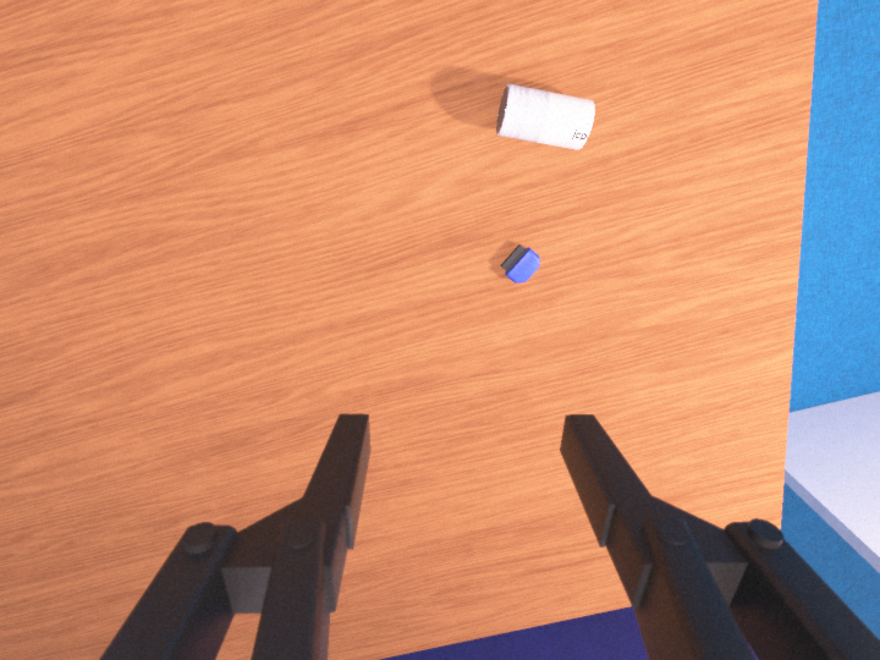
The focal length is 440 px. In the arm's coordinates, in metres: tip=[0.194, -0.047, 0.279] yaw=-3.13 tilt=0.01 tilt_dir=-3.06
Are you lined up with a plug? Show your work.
Plug: pixel (521, 264)
Where the gripper would land: (434, 220)
Offset right in the image ≈ 0.072 m
Offset up in the image ≈ -0.033 m
Image right, in the arm's axes = (cos(yaw), sin(yaw)) = (cos(-3.13), sin(-3.13)) = (-1.000, -0.012)
Image up, in the arm's axes = (-sin(yaw), cos(yaw)) = (0.012, -1.000)
Move = offset right * image right + offset up * image up = 0.072 * (-1.000, -0.012) + (-0.033) * (0.012, -1.000) = (-0.072, 0.032) m
Goal = tip + move = (0.194, -0.047) + (-0.072, 0.032) = (0.122, -0.015) m
Distance to move = sqrt((-0.072)^2 + 0.032^2) = 0.079 m
Lined up (within 0.02 m)? 0.079 >= 0.02, so no
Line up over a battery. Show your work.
Battery: pixel (544, 116)
Where the gripper would land: (434, 220)
Offset right in the image ≈ 0.072 m
Offset up in the image ≈ 0.076 m
Image right, in the arm's axes = (cos(yaw), sin(yaw)) = (cos(-3.13), sin(-3.13)) = (-1.000, -0.012)
Image up, in the arm's axes = (-sin(yaw), cos(yaw)) = (0.012, -1.000)
Move = offset right * image right + offset up * image up = 0.072 * (-1.000, -0.012) + 0.076 * (0.012, -1.000) = (-0.071, -0.077) m
Goal = tip + move = (0.194, -0.047) + (-0.071, -0.077) = (0.123, -0.124) m
Distance to move = sqrt((-0.071)^2 + (-0.077)^2) = 0.105 m
Already lined up (within 0.02 m)? 0.105 >= 0.02, so no
